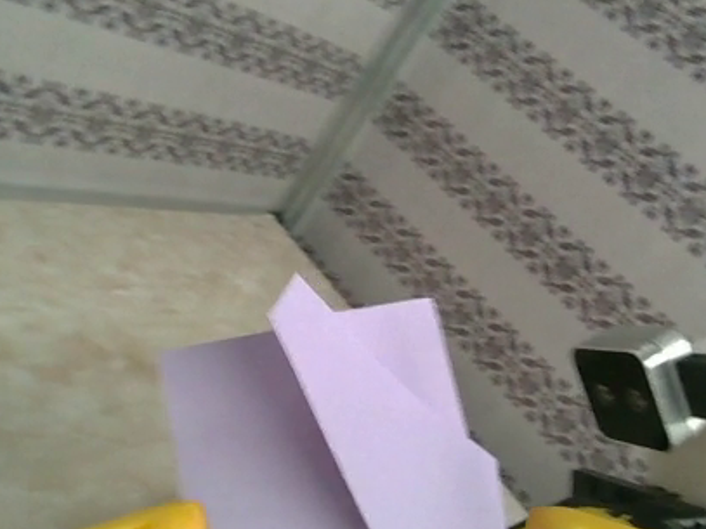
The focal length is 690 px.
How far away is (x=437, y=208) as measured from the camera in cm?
88.4

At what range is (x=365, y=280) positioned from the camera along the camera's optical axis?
949 millimetres

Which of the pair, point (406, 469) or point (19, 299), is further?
point (19, 299)

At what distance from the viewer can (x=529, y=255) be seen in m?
0.809

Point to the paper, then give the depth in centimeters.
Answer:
(356, 510), 21.2 centimeters

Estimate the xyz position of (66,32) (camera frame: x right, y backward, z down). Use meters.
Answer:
(-0.260, -0.627, -0.211)

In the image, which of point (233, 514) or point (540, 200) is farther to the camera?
point (540, 200)

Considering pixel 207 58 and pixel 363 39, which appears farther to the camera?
pixel 363 39

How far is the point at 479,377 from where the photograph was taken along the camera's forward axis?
845 millimetres

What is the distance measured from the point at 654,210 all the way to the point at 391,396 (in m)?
0.611

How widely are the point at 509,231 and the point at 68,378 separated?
0.524m

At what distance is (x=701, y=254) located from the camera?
0.698m

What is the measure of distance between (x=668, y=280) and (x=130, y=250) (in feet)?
1.841

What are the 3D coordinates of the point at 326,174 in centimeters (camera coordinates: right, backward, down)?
(-3.7, -98.1, -12.8)

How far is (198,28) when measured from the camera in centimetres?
71.7

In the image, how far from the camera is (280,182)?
0.976 meters

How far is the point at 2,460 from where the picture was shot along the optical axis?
0.434 metres

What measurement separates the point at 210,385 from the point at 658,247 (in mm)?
630
